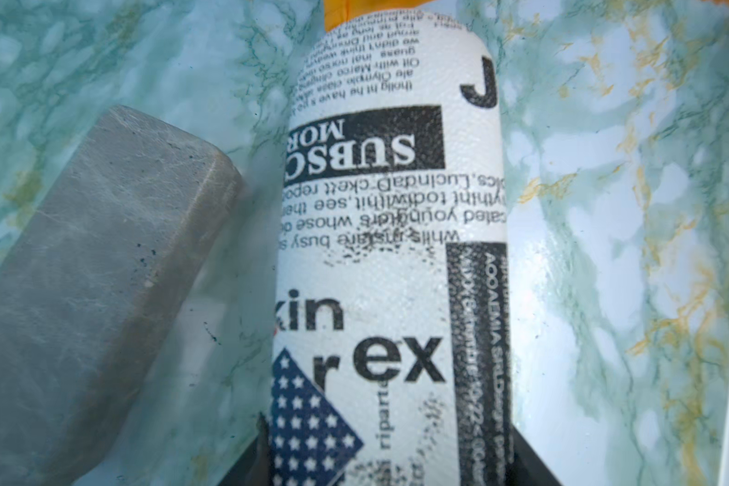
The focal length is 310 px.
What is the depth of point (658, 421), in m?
0.170
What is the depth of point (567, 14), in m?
0.220
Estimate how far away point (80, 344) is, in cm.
13.4
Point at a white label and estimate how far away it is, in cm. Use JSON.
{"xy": [390, 436], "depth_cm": 6.6}
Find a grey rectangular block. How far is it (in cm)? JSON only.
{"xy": [37, 377], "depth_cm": 13.1}
